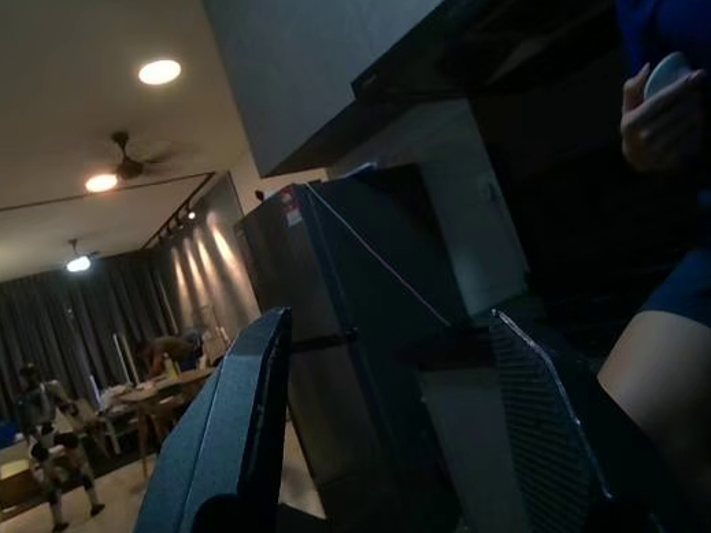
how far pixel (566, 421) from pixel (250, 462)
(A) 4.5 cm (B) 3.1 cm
A
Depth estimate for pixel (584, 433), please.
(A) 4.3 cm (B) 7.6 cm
B
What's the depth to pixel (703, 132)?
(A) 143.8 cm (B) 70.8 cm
B
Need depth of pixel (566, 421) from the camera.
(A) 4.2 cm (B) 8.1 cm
B
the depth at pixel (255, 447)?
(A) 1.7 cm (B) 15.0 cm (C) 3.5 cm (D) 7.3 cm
D
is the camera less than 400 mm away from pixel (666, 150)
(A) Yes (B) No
B
